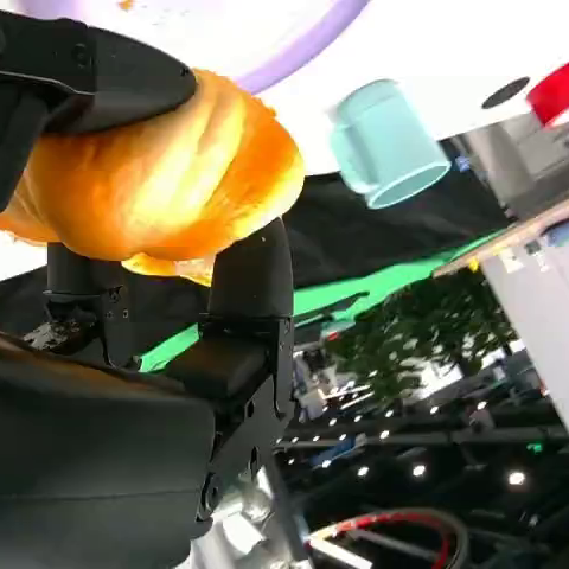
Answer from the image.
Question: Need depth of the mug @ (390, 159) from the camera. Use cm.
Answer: 39.8 cm

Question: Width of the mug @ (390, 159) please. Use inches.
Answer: 3.2 in

